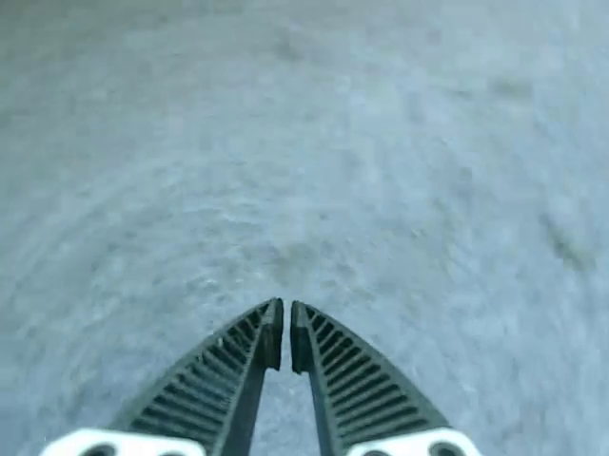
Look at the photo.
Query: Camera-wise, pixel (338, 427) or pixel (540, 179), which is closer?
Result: pixel (338, 427)
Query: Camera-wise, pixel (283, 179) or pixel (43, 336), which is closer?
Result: pixel (43, 336)
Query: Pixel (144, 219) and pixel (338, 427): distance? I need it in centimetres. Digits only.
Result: 15.4
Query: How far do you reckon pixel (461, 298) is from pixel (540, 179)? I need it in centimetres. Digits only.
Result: 8.4
